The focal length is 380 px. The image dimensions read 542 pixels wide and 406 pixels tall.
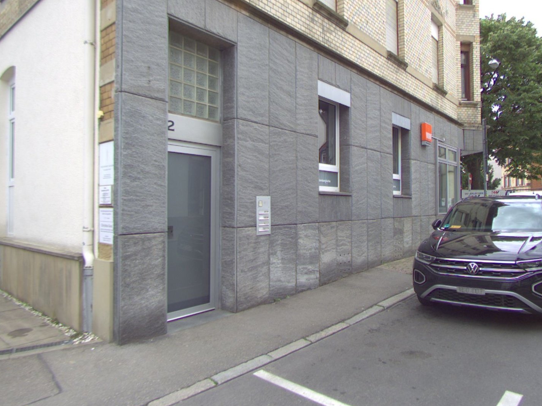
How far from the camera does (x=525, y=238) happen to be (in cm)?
474

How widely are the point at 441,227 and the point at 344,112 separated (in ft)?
9.50

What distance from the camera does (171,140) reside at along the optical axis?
4.77 meters

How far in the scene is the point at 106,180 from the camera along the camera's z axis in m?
4.30

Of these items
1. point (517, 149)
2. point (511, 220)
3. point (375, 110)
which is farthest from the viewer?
point (517, 149)

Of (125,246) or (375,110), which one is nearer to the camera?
(125,246)

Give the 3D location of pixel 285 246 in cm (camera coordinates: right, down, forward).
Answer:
(22, 65, 583)

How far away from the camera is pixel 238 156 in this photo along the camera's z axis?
17.0 feet

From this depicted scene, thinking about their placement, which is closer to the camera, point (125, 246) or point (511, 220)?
point (125, 246)

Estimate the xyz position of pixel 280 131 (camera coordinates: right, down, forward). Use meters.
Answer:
(0.15, -1.05, 5.72)

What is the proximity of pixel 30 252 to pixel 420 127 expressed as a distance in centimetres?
905

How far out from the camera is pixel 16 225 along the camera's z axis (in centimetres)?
624

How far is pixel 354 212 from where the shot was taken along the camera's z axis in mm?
7371

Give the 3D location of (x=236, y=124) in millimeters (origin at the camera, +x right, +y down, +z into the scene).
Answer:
(-462, -1036, 5174)

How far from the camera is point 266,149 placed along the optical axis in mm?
5563

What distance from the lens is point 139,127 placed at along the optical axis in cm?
407

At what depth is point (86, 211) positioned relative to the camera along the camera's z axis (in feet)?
14.1

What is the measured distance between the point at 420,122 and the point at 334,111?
3628 millimetres

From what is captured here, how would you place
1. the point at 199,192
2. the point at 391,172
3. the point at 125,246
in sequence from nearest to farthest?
the point at 125,246 → the point at 199,192 → the point at 391,172

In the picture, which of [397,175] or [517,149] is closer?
[397,175]

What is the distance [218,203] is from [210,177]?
1.18ft

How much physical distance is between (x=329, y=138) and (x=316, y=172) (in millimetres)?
1510

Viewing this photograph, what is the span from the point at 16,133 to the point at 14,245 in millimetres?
1789
